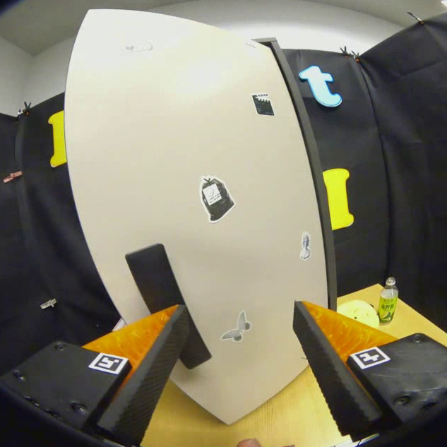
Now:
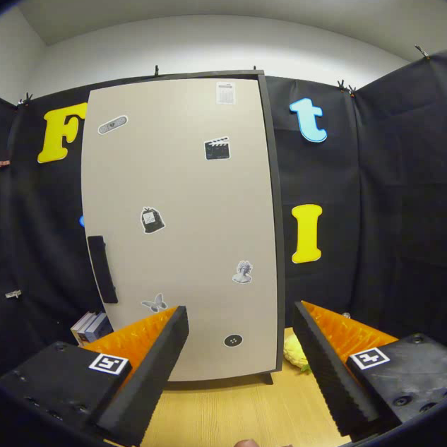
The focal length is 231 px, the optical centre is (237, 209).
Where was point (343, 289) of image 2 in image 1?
[378, 255]
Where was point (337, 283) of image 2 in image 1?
[371, 249]
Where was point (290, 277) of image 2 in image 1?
[326, 248]
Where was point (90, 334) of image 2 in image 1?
hidden
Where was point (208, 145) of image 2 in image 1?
[255, 99]
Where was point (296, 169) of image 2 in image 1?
[316, 135]
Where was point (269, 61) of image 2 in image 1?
[265, 29]
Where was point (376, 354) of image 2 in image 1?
on the gripper
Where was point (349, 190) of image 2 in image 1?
[371, 152]
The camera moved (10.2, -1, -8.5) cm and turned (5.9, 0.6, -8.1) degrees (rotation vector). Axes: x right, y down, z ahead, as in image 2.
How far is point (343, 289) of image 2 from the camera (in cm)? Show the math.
Same point in image 1: (378, 255)
Lens distortion: too large to triangulate
Depth by eye ~ 104.2 cm
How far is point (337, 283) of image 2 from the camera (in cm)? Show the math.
Same point in image 1: (371, 249)
Lens distortion: too large to triangulate
Depth by eye ~ 106.6 cm
